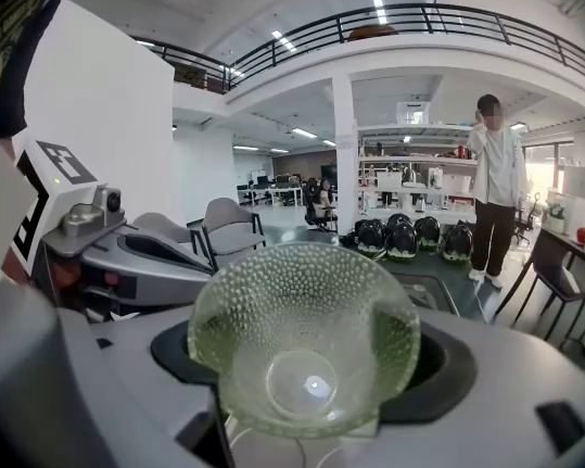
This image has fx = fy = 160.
1. Distance from camera to the surface at (395, 85): does it exceed 3ft? Yes or no?
Yes
2. Distance from camera to the surface at (317, 91): does it exceed 3.8ft? Yes or no?
Yes
3. Distance from camera to the surface at (267, 144): does it exceed 10ft? Yes or no?
Yes
4. Distance from camera to the surface at (285, 102): does it exceed 4ft? Yes or no?
Yes
5. Distance from camera to the surface at (261, 87): does it exceed 20ft? Yes or no?
No
6. Distance from camera to the surface at (297, 97): does it exceed 17ft? Yes or no?
No
7. What's the length of the vector from the surface at (395, 85) to the surface at (297, 97)? Round it. Tell me briefly.
About 6ft apart.
